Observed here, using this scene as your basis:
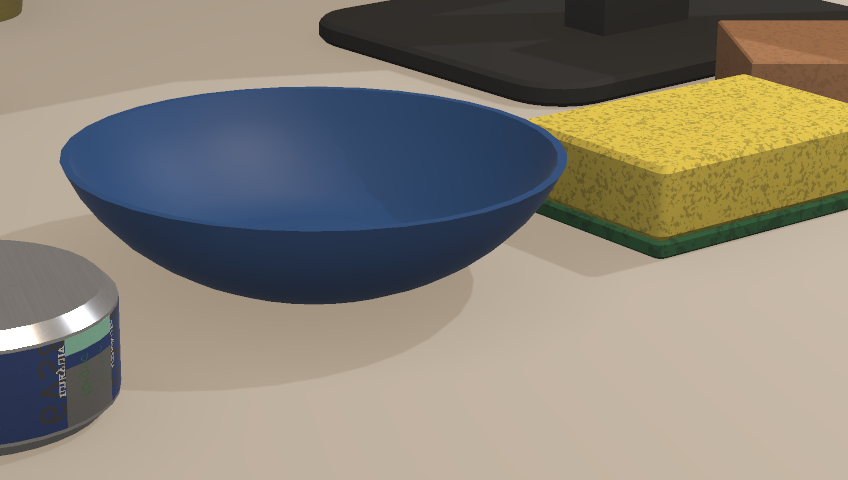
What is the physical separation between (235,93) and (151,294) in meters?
0.110

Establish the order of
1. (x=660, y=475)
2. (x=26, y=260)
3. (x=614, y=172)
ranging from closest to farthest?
(x=660, y=475) < (x=26, y=260) < (x=614, y=172)

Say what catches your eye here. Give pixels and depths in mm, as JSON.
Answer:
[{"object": "sponge", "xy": [699, 164], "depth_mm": 751}]

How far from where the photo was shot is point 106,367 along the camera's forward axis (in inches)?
24.12

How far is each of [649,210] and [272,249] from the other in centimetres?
14.9

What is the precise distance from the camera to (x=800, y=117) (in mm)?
803

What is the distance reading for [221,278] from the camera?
2.236 ft

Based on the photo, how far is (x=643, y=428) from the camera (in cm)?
61.9

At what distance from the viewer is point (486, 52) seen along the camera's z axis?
0.976 metres

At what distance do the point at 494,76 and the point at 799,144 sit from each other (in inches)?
7.70

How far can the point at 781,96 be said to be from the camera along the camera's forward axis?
829mm

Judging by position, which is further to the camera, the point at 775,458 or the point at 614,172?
the point at 614,172

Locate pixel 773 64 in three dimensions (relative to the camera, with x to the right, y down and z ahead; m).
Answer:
(0.135, -0.068, 0.875)

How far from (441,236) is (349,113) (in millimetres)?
144

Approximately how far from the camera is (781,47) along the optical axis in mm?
897

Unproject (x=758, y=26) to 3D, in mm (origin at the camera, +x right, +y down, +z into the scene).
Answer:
(137, -88, 931)

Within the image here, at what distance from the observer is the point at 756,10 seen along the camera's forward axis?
1.060 m

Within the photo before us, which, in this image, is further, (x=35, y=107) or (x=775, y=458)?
(x=35, y=107)
